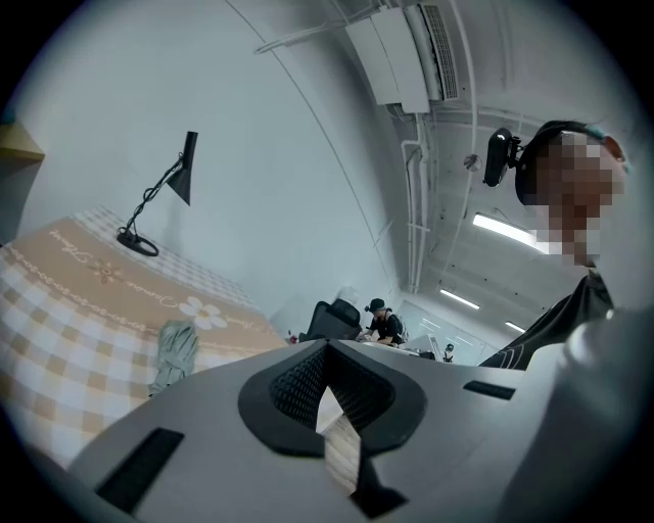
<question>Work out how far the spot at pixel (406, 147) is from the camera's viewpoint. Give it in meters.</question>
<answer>1.214 meters</answer>
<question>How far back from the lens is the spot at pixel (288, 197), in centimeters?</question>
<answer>103.2 centimeters</answer>
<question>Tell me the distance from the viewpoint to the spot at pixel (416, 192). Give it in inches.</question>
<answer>62.9 inches</answer>
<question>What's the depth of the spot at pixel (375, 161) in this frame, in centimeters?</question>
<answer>152.0 centimeters</answer>
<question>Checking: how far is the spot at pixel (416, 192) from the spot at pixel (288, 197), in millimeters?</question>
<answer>1496 millimeters</answer>
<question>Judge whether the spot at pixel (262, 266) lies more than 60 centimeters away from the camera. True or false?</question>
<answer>true</answer>
